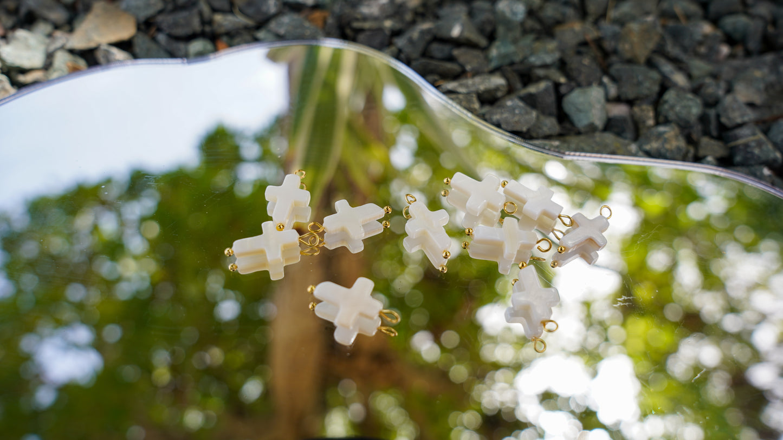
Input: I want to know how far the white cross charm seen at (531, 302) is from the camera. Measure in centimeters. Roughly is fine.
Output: Approximately 18 centimeters.
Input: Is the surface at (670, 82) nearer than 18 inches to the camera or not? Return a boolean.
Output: True
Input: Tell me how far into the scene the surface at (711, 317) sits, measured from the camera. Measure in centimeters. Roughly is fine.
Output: About 19 centimeters.
